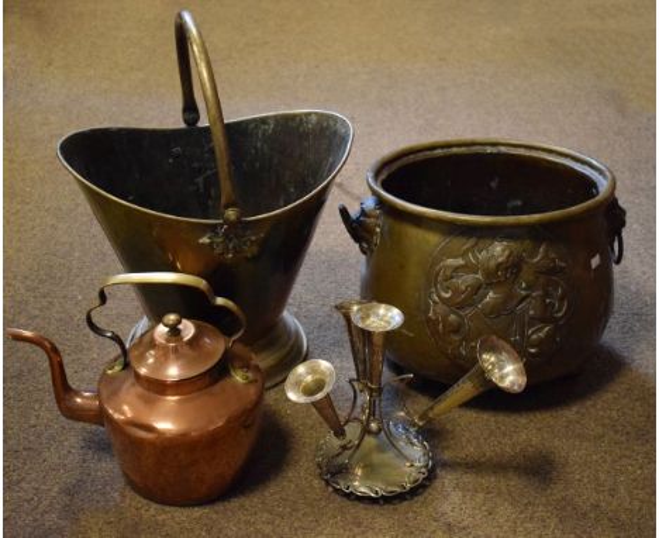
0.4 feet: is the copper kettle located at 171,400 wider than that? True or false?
True
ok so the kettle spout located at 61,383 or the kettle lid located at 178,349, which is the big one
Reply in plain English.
The kettle spout is larger.
